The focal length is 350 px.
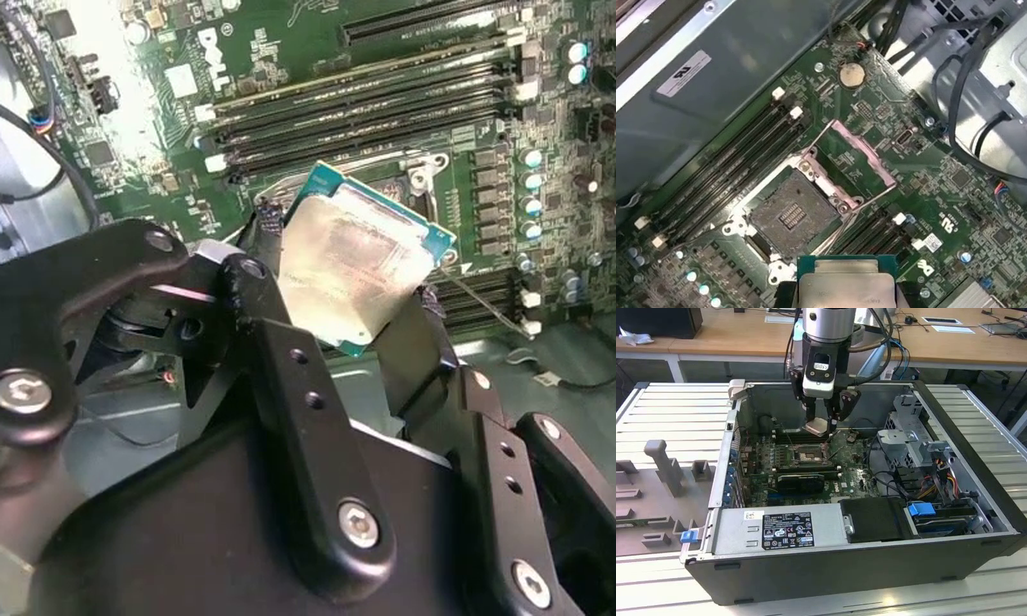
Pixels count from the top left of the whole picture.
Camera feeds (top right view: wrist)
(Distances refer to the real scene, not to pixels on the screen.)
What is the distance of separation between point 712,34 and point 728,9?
2.6 cm

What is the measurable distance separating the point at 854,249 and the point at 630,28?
0.913 feet

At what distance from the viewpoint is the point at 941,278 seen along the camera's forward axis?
279mm

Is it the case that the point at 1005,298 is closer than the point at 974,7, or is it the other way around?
the point at 974,7

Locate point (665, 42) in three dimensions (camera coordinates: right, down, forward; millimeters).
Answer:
(-62, -44, 137)

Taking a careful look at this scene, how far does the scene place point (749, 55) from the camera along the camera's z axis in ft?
0.711

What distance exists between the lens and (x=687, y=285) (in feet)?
0.926

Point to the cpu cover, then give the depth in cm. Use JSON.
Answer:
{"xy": [863, 150], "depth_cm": 28.2}

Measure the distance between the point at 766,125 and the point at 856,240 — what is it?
11.8 cm

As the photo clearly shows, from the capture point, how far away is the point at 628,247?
0.281 m

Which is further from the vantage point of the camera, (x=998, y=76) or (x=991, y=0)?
(x=991, y=0)

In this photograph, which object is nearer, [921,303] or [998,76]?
[921,303]

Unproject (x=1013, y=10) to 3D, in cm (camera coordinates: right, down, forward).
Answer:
(12.5, -9.3, 22.2)

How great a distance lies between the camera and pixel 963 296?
269 mm

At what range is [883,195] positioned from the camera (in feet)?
0.925

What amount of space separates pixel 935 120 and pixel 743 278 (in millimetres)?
204

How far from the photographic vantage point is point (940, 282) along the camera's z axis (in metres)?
0.279

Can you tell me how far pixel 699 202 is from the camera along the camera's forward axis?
0.280m
